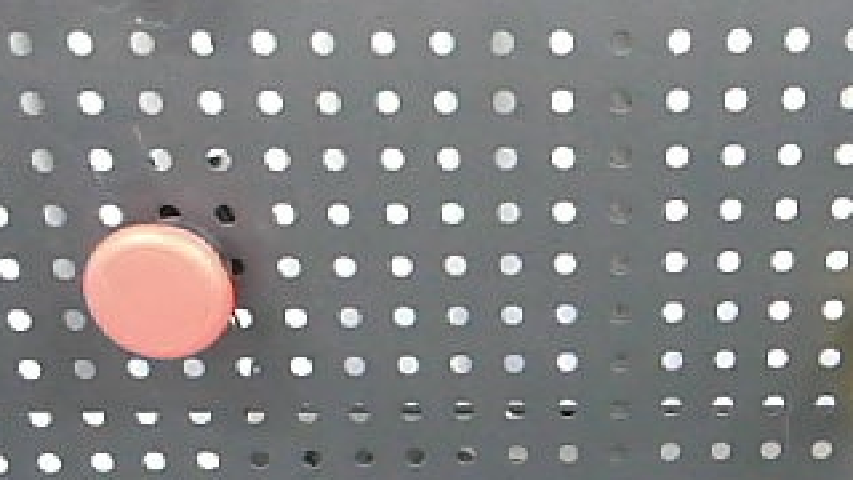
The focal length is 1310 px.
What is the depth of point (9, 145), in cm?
36.1
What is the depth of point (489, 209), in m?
0.371
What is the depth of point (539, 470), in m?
0.411
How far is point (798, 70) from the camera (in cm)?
35.6
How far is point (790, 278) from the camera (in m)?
0.383
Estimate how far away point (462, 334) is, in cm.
38.8
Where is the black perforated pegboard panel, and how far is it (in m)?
(563, 158), 0.365 m
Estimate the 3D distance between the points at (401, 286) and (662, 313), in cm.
7.7
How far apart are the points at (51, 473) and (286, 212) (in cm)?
11.8
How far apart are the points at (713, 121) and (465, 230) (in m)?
0.076
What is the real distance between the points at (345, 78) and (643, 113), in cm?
8.1
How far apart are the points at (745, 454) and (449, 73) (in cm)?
14.6
